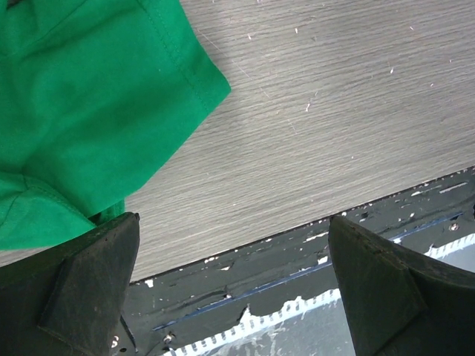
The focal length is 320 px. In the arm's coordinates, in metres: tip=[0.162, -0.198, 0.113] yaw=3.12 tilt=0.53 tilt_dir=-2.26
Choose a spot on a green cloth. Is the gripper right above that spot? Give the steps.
Green cloth: at (72, 110)
Spot straight below the gripper: (187, 146)
Error right in the picture ~ -0.068 m
Error up in the picture ~ 0.038 m
Picture right, in the arm's axes = (cos(yaw), sin(yaw)) = (cos(3.12), sin(3.12)) = (-1.000, 0.022)
Picture up, in the arm's axes = (-sin(yaw), cos(yaw)) = (-0.022, -1.000)
Move = error right * picture right + error up * picture up = -0.068 * (-1.000, 0.022) + 0.038 * (-0.022, -1.000) = (0.067, -0.039) m
New position = tip + move = (0.162, -0.198) + (0.067, -0.039) = (0.229, -0.237) m
Distance to move = sqrt(0.067**2 + (-0.039)**2) = 0.078 m
Lined up (within 0.02 m)? 0.078 >= 0.02, so no
